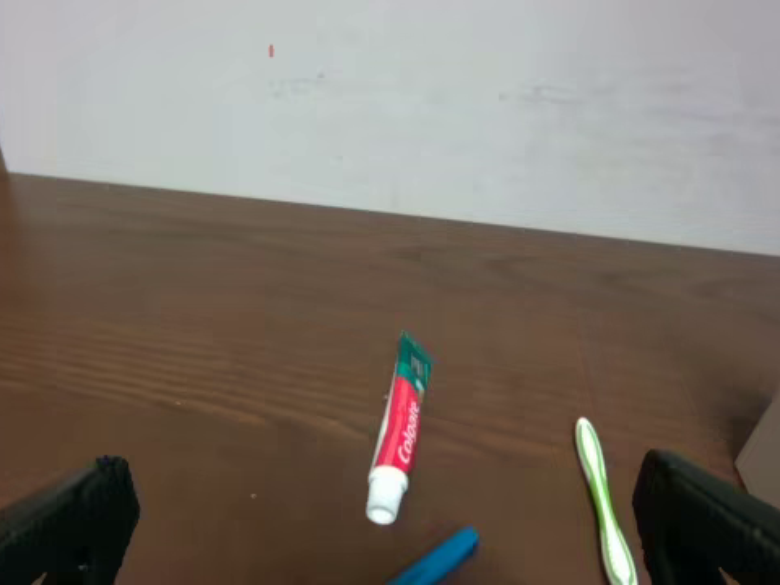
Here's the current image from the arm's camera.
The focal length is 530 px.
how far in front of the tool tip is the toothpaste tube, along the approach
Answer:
17.0 cm
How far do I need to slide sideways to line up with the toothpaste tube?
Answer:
right 1.5 cm
